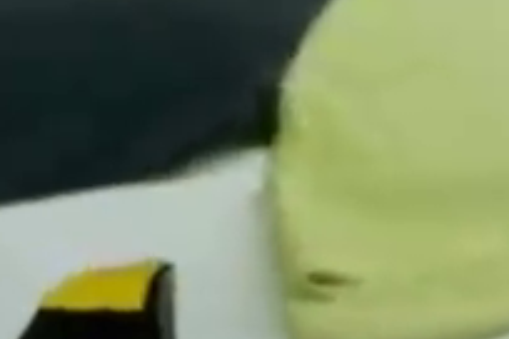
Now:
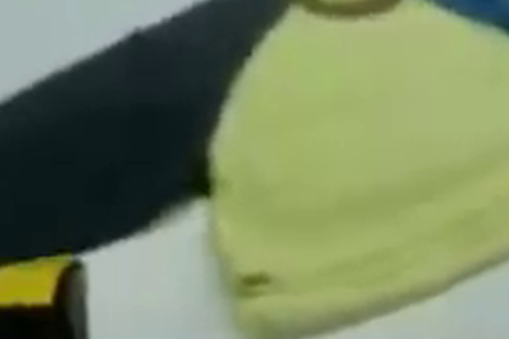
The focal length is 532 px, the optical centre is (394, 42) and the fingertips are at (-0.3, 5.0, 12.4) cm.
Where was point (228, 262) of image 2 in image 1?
[291, 243]
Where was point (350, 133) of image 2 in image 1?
[457, 106]
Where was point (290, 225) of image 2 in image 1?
[378, 207]
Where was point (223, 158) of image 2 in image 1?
[299, 103]
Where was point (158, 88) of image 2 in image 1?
out of view
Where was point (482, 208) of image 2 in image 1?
out of view
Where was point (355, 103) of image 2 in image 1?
[463, 72]
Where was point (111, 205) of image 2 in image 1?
[141, 130]
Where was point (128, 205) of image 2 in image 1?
[164, 135]
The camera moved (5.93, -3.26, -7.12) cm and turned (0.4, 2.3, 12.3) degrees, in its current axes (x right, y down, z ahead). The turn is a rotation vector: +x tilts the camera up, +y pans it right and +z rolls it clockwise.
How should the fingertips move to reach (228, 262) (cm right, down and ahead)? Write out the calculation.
In image 1: (291, 243)
Lens distortion: too large to triangulate
Depth ≈ 26.3 cm
Right of the camera ≈ -9.1 cm
Down from the camera ≈ 12.0 cm
From the fingertips = (right, down, depth) − fingertips = (-9.1, 12.0, 26.3) − (-0.3, 5.0, 12.4) = (-8.8, 7.0, 13.9) cm
Between the fingers? no
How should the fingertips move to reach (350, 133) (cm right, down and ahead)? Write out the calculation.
In image 1: (457, 106)
Lens distortion: small
Without the rotation = (457, 106) rotated by (-0.4, -2.3, -12.3) degrees = (448, 97)
Parallax in x = 448 − 350 = 98 px
Pixels from centre = 448 − 394 = 54 px
Depth = (focal length × move right − pixels from centre × move ahead) / parallax = (532 × 5.93 − 54 × (-7.12)) / 98 = (3154.76 − (-384.48)) / 98 = 3539.24 / 98 = 36.1 cm
Right of the camera = (x − centre x) × depth / focal length = (350 − 394) × 36.1 / 532 = -3.0 cm
Down from the camera = (y − centre y) × depth / focal length = (133 − 42) × 36.1 / 532 = 6.2 cm
From the fingertips = (right, down, depth) − fingertips = (-3.0, 6.2, 36.1) − (-0.3, 5.0, 12.4) = (-2.7, 1.2, 23.7) cm
Between the fingers? no
